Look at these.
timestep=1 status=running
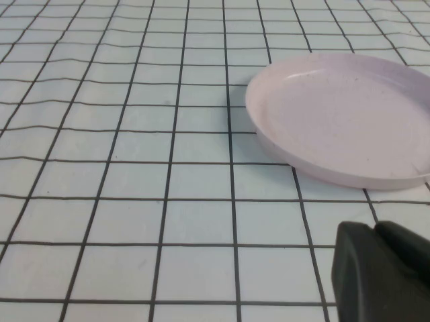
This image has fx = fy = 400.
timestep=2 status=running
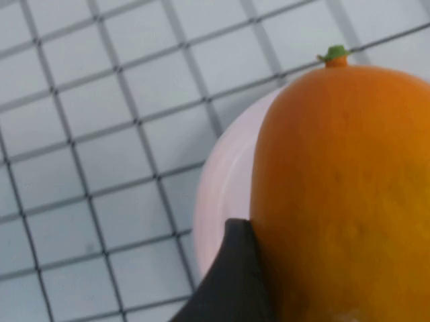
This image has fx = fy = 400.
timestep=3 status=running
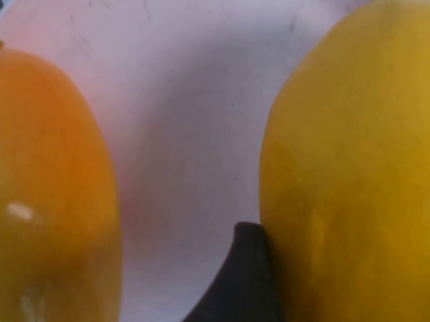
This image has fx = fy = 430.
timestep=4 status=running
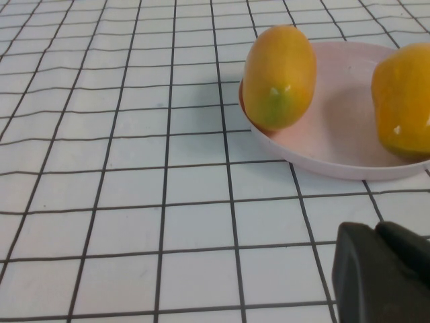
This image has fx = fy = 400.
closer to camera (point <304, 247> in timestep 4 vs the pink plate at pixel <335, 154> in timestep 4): point <304, 247> in timestep 4
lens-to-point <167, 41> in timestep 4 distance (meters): 0.476
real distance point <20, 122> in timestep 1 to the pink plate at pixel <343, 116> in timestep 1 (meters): 0.286
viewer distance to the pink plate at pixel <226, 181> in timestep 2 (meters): 0.251
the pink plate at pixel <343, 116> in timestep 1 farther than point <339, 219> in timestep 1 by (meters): 0.084
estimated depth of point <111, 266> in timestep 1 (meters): 0.251
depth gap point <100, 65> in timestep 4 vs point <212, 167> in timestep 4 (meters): 0.131
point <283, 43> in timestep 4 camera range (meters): 0.303
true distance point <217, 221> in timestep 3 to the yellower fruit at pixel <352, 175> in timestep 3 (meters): 0.094
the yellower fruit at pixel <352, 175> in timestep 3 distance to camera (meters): 0.082
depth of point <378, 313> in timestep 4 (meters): 0.068
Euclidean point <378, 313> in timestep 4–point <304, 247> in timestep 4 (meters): 0.190
